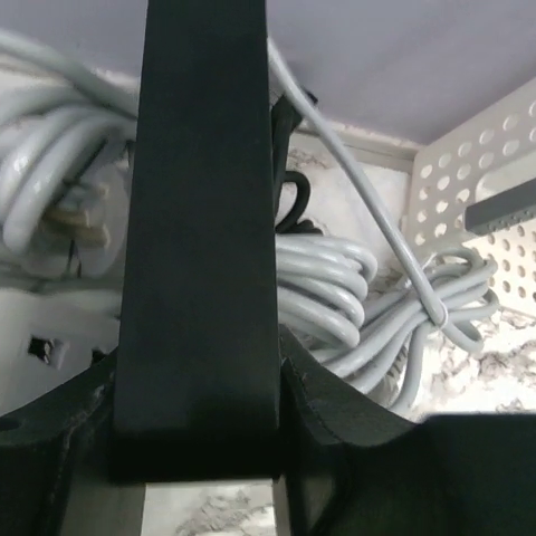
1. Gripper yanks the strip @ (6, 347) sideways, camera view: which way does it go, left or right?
right
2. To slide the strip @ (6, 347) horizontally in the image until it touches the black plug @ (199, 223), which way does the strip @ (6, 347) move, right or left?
right
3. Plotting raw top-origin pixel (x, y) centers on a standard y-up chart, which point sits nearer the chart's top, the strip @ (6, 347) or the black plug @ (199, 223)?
the strip
